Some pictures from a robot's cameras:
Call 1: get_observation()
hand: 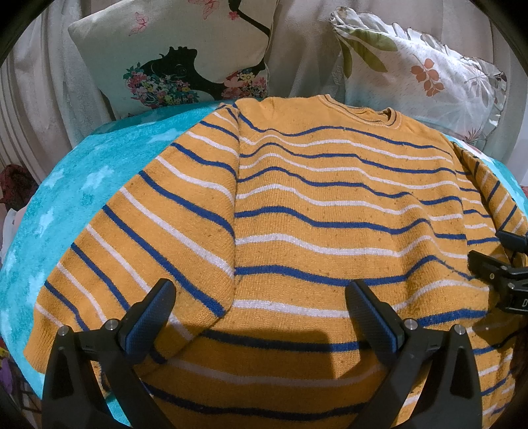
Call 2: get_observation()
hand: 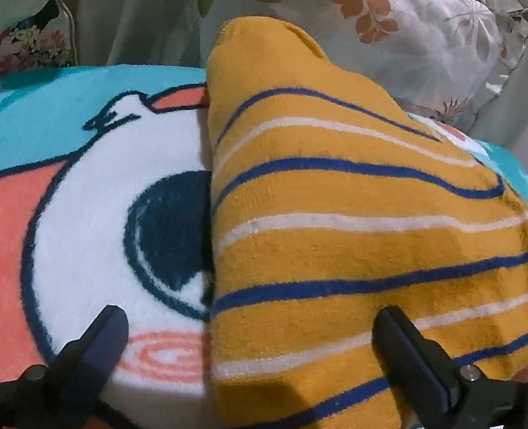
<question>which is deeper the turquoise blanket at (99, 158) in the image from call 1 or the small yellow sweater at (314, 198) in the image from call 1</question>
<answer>the turquoise blanket</answer>
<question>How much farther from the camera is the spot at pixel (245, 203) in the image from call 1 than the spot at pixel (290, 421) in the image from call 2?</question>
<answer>2.7 inches</answer>
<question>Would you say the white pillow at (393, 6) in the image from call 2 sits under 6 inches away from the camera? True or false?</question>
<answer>false</answer>
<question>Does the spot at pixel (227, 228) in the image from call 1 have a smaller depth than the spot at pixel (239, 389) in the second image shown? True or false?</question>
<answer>false</answer>
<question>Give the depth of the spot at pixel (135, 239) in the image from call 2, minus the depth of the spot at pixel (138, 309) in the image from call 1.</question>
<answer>2.4 inches</answer>
